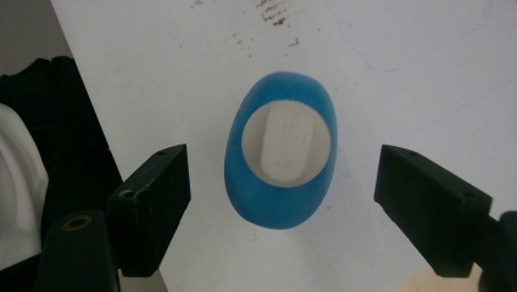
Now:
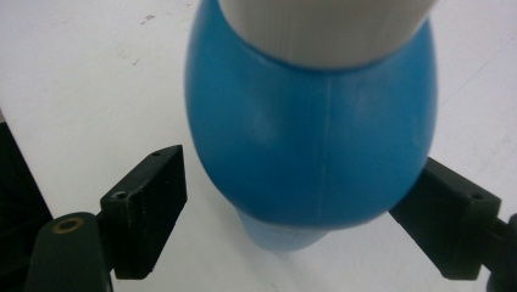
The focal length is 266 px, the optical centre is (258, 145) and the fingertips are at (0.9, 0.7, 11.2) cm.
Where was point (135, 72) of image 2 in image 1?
[181, 53]
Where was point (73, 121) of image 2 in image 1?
[130, 86]
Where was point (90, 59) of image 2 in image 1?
[146, 33]
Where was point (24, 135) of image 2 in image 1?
[94, 90]
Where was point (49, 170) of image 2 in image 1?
[112, 122]
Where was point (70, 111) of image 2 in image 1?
[127, 77]
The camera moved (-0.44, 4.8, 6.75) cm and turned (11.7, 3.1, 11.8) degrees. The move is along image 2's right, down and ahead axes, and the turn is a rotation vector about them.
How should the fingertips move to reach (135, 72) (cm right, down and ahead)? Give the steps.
Same point in image 1: (181, 53)
Lens distortion: small
Without the rotation = (181, 53) rotated by (-11.7, -3.1, -11.8) degrees = (157, 127)
Shift in y = 127 - 72 = 55 px
Pixels from centre = 127 - 145 = -18 px
Depth = (focal length * move down - pixels from centre * move ahead) / shift = (266 * 4.8 - (-18) * 6.75) / 55 = (1276.8 - (-121.5)) / 55 = 1398.3 / 55 = 25.4 cm
Right of the camera = (x - centre x) * depth / focal length = (135 - 258) * 25.4 / 266 = -11.7 cm
Down from the camera = (y - centre y) * depth / focal length = (72 - 145) * 25.4 / 266 = -7.0 cm
Offset = (right, down, depth) - fingertips = (-11.7, -7.0, 25.4) - (0.9, 0.7, 11.2) = (-12.6, -7.7, 14.2) cm
Would closing now pinch that exact spot? no
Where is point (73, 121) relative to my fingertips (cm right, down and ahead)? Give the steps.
Same point in image 1: (130, 86)
Lens distortion: small
Without the rotation = (130, 86) rotated by (-11.7, -3.1, -11.8) degrees = (110, 169)
Shift in y = 169 - 121 = 48 px
Pixels from centre = 169 - 145 = 24 px
Depth = (focal length * move down - pixels from centre * move ahead) / shift = (266 * 4.8 - 24 * 6.75) / 48 = (1276.8 - 162) / 48 = 1114.8 / 48 = 23.2 cm
Right of the camera = (x - centre x) * depth / focal length = (73 - 258) * 23.2 / 266 = -16.1 cm
Down from the camera = (y - centre y) * depth / focal length = (121 - 145) * 23.2 / 266 = -2.1 cm
Offset = (right, down, depth) - fingertips = (-16.1, -2.1, 23.2) - (0.9, 0.7, 11.2) = (-17.0, -2.8, 12.0) cm
Would closing now pinch that exact spot? no
